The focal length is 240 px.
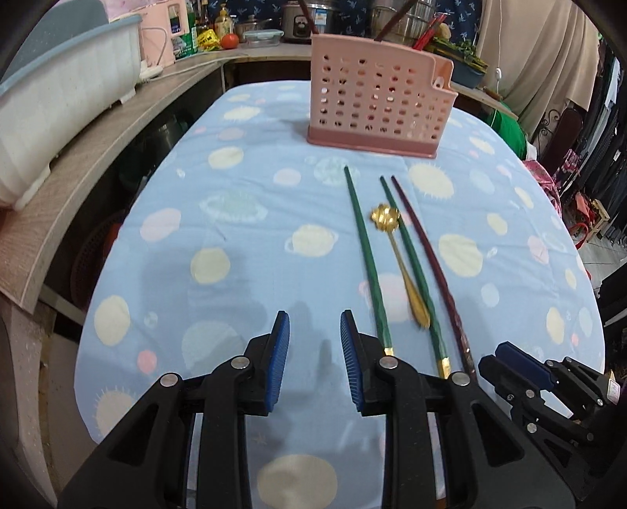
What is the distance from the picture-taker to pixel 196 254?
191 mm

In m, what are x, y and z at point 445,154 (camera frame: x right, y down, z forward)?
(0.200, -0.152, 0.306)

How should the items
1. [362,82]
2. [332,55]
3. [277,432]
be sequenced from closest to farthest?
[277,432] < [332,55] < [362,82]

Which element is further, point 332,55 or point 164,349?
point 332,55

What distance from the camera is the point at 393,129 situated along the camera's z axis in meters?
0.261

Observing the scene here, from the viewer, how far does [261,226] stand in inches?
8.29

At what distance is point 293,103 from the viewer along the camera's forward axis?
0.373 metres

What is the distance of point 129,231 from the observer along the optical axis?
7.93 inches

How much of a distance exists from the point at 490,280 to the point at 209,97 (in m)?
0.817

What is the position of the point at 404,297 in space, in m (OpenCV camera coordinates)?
(0.071, 0.035, 0.180)

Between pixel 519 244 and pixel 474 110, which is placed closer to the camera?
pixel 519 244

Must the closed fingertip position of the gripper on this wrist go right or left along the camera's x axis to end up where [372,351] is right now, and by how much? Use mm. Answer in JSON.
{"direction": "right", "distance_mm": 23}

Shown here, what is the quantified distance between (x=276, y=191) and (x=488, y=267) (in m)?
0.233

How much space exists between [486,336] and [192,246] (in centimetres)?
27.2

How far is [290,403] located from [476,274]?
0.649ft

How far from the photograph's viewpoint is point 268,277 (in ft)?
0.603

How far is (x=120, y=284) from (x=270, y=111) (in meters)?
0.339

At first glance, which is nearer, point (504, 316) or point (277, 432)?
point (277, 432)

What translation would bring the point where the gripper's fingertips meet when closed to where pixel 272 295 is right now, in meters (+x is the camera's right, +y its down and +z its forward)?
(-0.030, -0.004, 0.045)

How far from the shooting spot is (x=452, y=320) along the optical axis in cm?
16.8

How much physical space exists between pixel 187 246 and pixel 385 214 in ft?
0.602

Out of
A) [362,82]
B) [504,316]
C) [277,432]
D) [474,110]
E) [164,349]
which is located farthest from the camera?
[474,110]

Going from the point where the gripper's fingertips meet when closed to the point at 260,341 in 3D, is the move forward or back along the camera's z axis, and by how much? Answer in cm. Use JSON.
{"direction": "back", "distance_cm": 3.5}

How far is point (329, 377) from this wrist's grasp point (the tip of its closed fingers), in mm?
51

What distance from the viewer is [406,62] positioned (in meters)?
0.184

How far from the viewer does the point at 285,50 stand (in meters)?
0.593

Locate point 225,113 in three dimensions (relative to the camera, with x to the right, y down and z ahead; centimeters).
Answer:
(-15.6, -24.6, 34.9)
